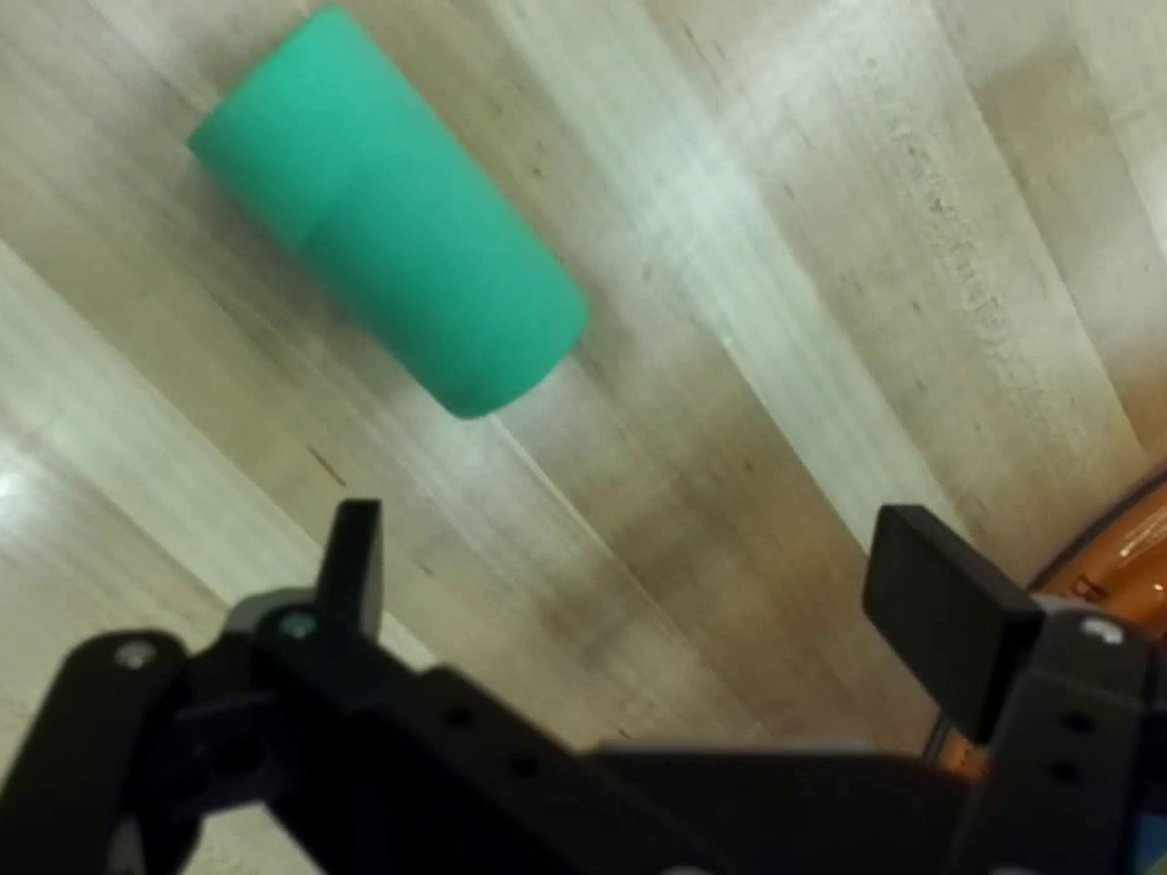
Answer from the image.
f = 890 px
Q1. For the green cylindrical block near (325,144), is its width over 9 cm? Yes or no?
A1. no

